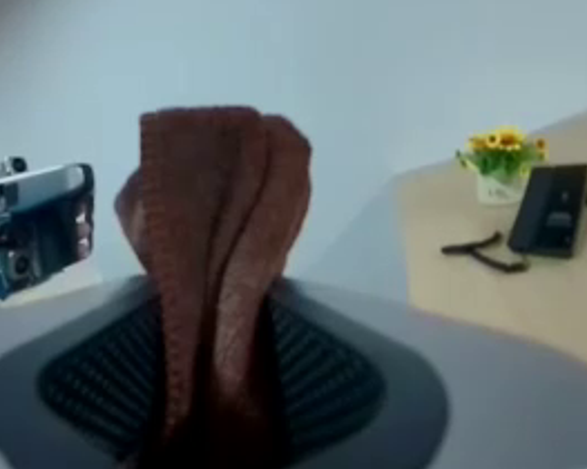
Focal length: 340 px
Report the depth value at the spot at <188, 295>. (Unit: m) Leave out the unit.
0.10

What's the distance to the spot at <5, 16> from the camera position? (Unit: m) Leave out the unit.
1.27

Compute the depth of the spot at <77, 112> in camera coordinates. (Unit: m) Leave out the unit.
1.44

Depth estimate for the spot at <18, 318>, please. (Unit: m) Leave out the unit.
0.07

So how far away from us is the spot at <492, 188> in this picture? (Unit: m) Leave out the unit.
0.74

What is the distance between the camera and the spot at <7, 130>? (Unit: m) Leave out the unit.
1.63

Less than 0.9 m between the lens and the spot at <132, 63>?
No

